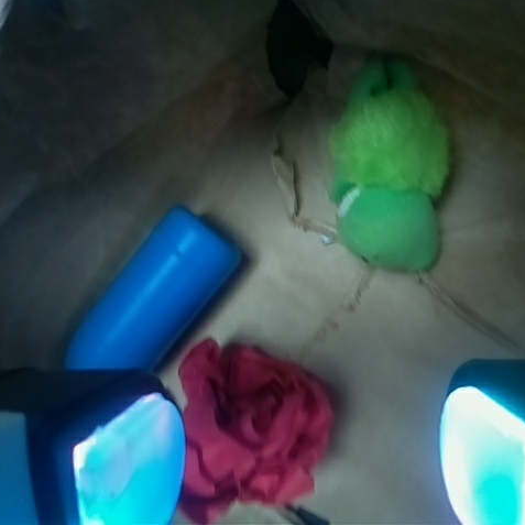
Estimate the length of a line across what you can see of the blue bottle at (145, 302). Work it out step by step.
Real size ≈ 3.1 cm
Endpoints: (117, 280), (182, 332)
Size in pixels = √((182 - 117)² + (332 - 280)²) = 83 px
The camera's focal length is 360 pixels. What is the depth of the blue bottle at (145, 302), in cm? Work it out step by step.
Depth = focal length × real size / size in pixels = 360 × 3.1 / 83 = 13.4 cm
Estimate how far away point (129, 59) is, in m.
0.097
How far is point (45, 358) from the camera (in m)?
0.135
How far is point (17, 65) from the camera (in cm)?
7.6
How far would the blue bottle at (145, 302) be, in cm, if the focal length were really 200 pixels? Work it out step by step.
Depth = focal length × real size / size in pixels = 200 × 3.1 / 83 = 7.5 cm
